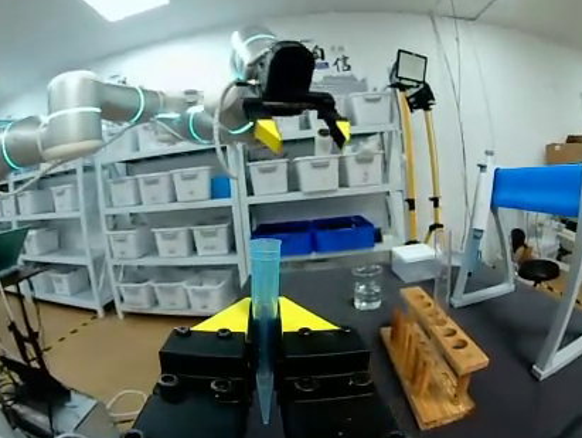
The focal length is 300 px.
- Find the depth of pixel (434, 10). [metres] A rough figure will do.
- Approx. 2.2 m
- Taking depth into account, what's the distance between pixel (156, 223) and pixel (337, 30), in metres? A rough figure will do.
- Approx. 2.5 m
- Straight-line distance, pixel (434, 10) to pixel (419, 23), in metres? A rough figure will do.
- Approx. 0.2 m
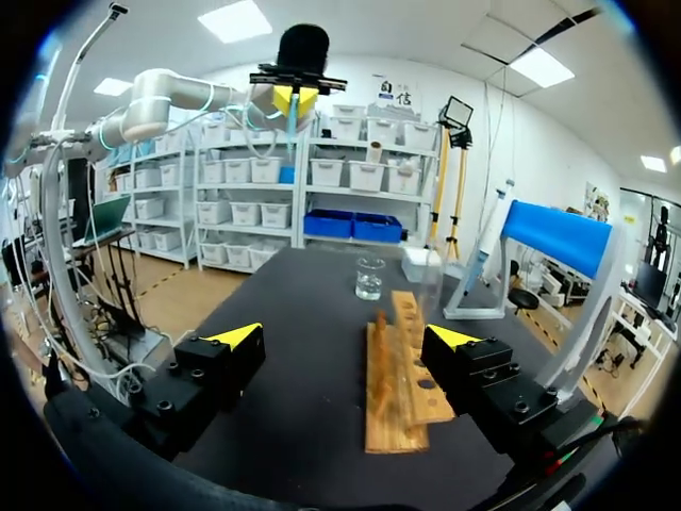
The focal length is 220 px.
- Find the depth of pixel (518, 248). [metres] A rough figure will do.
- Approx. 2.2 m
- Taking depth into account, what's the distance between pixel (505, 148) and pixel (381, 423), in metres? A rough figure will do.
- Approx. 3.1 m
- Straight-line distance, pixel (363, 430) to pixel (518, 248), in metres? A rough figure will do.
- Approx. 2.9 m
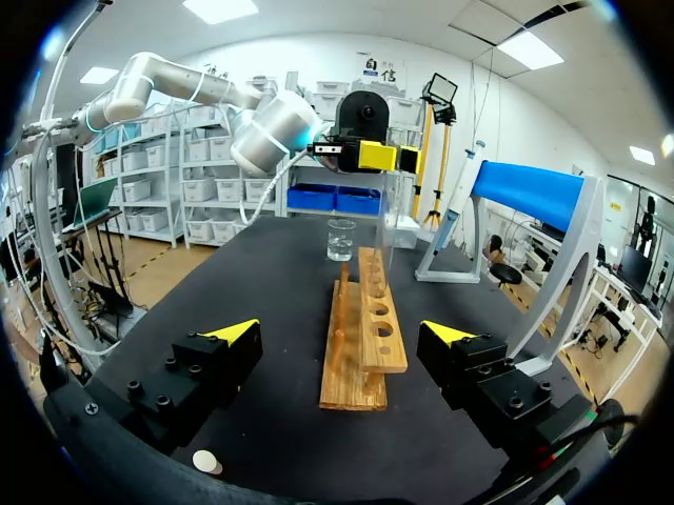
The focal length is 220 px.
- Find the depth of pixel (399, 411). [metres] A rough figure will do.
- Approx. 0.2 m
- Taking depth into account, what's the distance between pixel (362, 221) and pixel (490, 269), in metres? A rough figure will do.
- Approx. 1.3 m
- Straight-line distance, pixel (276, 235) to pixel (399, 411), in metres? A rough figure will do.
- Approx. 0.6 m
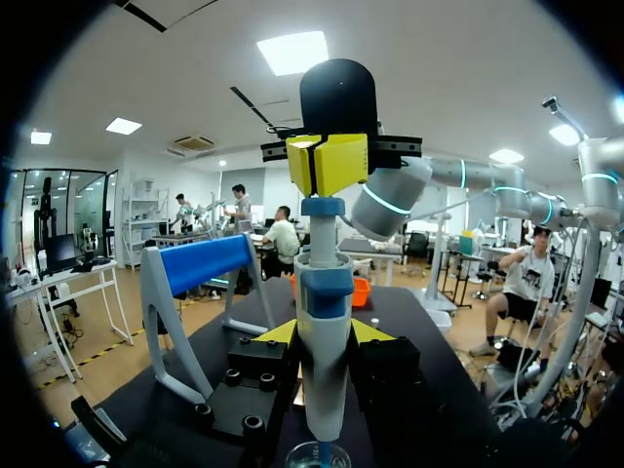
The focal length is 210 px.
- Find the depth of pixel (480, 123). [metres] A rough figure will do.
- Approx. 2.0 m
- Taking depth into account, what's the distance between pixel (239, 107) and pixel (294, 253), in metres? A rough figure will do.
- Approx. 2.3 m
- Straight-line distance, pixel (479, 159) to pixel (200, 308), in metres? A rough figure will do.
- Approx. 5.8 m
